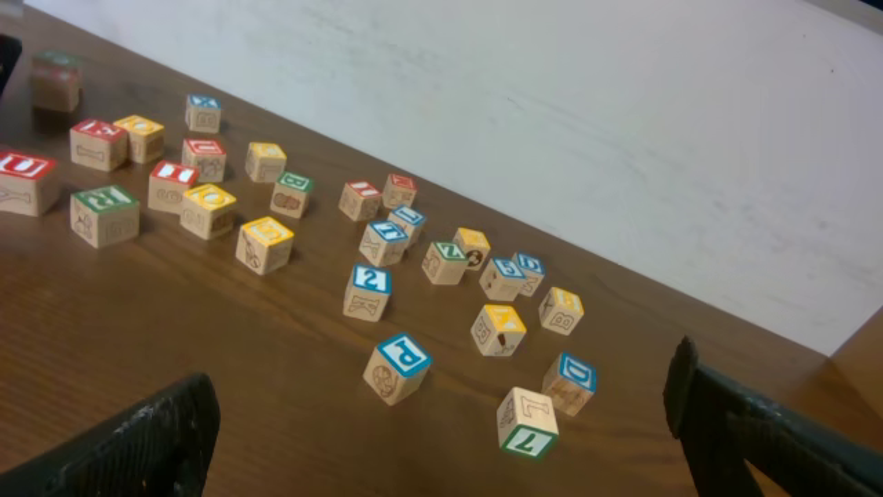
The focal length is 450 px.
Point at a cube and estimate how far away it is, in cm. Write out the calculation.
Location: (400, 361)
Edges: (375, 390), (419, 346)
Size in pixels = √((419 − 375)² + (390 − 346)²) = 62 px
True size ≈ 4.1 cm
Depth = focal length × true size ÷ size in pixels = 450 × 4.1 ÷ 62 = 29.8 cm
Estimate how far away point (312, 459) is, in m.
0.249
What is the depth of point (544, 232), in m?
0.628
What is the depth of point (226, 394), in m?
0.261
